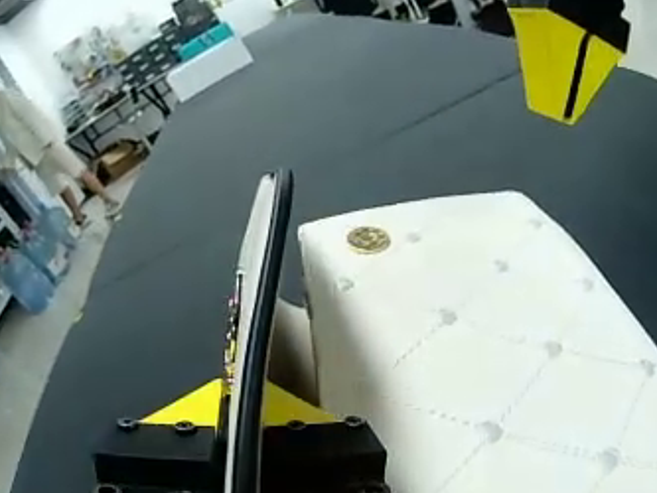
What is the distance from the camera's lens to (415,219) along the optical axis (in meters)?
0.189

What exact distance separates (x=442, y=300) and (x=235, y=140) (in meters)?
0.624

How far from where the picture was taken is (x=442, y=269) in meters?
0.158

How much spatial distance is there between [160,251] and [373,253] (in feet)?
1.262

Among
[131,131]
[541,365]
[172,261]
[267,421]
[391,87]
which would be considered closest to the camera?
[267,421]

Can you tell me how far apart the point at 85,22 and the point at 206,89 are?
4.734 metres

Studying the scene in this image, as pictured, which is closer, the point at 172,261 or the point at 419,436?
the point at 419,436

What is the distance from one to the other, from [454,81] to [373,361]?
0.470 m

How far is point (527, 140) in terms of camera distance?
0.341 meters

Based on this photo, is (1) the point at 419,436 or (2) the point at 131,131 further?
(2) the point at 131,131

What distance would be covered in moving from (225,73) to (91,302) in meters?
1.193

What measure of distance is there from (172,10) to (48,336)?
14.261ft

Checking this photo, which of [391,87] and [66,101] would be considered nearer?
[391,87]

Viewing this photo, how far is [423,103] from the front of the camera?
489 mm

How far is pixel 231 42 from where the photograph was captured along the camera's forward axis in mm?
1426

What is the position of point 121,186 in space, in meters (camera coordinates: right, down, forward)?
(-2.416, -0.717, 4.450)

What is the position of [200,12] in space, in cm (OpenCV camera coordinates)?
(-145.7, -290.6, 440.6)

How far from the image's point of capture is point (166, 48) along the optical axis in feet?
14.900

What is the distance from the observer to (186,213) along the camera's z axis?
0.542 m

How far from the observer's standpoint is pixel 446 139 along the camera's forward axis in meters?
0.403

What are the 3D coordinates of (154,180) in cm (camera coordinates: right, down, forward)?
(-33.3, -12.9, 75.2)

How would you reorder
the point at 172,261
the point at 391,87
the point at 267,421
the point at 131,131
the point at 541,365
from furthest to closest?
the point at 131,131
the point at 391,87
the point at 172,261
the point at 541,365
the point at 267,421

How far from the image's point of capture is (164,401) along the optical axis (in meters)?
0.280
